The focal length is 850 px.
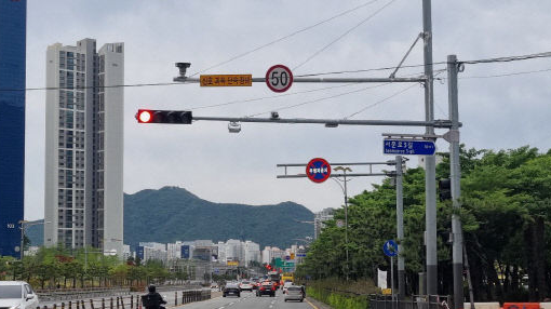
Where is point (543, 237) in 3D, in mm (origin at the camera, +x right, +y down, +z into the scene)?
(12453, 3834, 38889)

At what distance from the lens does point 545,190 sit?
4208 cm

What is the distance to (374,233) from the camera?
49.2 meters

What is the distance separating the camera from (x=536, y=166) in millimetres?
43837

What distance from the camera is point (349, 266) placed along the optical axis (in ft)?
202

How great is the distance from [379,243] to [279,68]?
98.4 ft

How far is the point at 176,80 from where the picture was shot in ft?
66.5

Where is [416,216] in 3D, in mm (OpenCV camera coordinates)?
(6433, 2835, 38493)

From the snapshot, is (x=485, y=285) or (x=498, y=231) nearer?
(x=498, y=231)

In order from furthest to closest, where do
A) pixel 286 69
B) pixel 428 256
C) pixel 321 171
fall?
pixel 321 171 > pixel 428 256 > pixel 286 69

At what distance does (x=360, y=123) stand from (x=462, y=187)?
23.6 metres

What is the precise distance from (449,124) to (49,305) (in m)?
44.8

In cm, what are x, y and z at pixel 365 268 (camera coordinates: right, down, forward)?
(617, 779, 5780)

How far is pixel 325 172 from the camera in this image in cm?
3609

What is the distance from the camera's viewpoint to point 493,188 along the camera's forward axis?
42995mm

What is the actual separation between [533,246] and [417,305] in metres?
13.7

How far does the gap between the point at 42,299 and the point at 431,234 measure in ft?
171

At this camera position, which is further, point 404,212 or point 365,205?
point 365,205

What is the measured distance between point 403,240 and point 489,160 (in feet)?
49.3

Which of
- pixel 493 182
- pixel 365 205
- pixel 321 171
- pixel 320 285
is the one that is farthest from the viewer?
pixel 320 285

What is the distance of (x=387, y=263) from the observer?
167 feet

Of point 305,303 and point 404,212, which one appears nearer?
point 404,212

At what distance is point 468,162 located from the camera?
50494 mm
